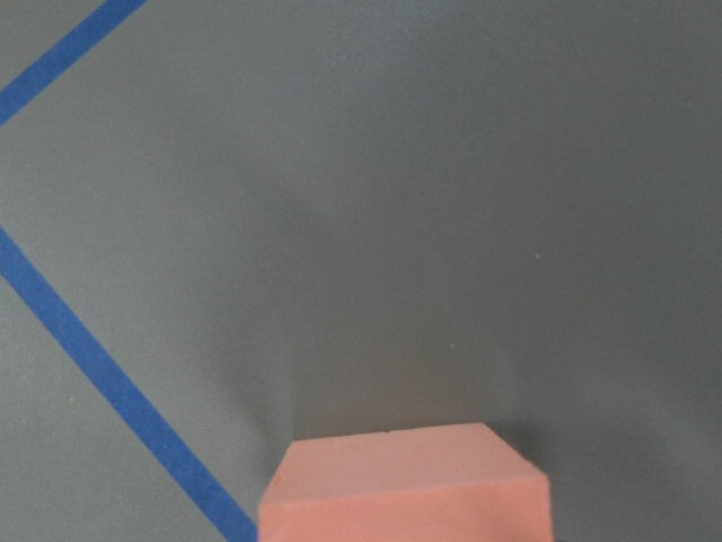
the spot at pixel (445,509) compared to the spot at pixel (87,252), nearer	The spot at pixel (445,509)
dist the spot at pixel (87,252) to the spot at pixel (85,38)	7.6 centimetres
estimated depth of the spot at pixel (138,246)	17.9 centimetres
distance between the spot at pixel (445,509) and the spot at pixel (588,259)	10.2 centimetres
